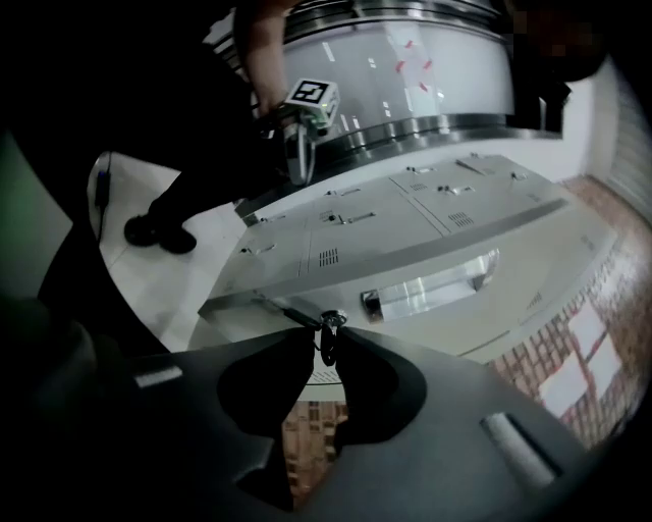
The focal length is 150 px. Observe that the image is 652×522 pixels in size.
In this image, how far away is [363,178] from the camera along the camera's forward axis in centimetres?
79.8

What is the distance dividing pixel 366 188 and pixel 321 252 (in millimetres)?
462

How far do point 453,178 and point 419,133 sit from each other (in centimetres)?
40.1

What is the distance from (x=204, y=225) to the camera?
708 millimetres

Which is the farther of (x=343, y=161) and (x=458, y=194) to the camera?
(x=343, y=161)

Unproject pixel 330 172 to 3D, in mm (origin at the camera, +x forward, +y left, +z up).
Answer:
(781, -24, 469)

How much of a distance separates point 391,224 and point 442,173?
487 millimetres

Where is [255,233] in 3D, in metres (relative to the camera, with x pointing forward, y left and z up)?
(0.883, 0.433, 0.148)

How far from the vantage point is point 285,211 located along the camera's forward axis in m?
0.923

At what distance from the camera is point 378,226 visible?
19.93 inches

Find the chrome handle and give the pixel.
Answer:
(434, 288)

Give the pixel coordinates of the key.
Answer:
(329, 325)

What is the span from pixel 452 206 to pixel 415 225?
181 mm

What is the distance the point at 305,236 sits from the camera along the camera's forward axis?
639 mm

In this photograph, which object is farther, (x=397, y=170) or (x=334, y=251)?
(x=397, y=170)

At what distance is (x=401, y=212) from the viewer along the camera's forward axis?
510 millimetres

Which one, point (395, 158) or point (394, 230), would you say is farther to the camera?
point (395, 158)

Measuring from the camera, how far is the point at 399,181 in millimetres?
671

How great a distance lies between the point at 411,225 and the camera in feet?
1.482
